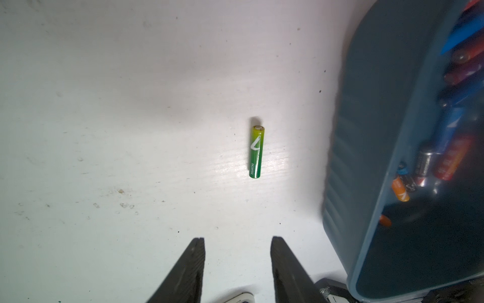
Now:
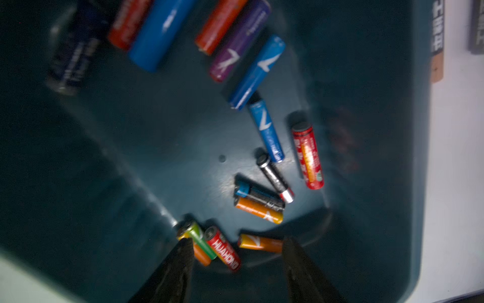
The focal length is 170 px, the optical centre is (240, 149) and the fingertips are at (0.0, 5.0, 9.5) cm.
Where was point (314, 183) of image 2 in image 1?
[445, 175]
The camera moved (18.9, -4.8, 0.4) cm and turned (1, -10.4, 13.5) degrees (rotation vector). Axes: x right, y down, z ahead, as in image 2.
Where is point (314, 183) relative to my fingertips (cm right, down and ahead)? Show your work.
Same point in image 1: (445, 175)
Lens distortion: small
With the camera's turn undone = (445, 175) rotated by (-1, 10.4, -13.5) degrees = (544, 118)
Shift in x = 544 - 314 = 230 px
Pixels from centre = 544 - 240 = 304 px
Depth = (focal length · move right - pixels from centre · move ahead) / shift = (170 · 18.9 - 304 · 0.4) / 230 = (3213 - 121.6) / 230 = 3091.4 / 230 = 13.4 cm
Right of the camera ≈ 5.9 cm
Down from the camera ≈ 2.5 cm
From the fingertips = (right, down, depth) - fingertips = (5.9, 2.5, 13.4) - (0.0, 5.0, 9.5) = (5.9, -2.5, 3.9) cm
Is that point where the fingertips would close? no
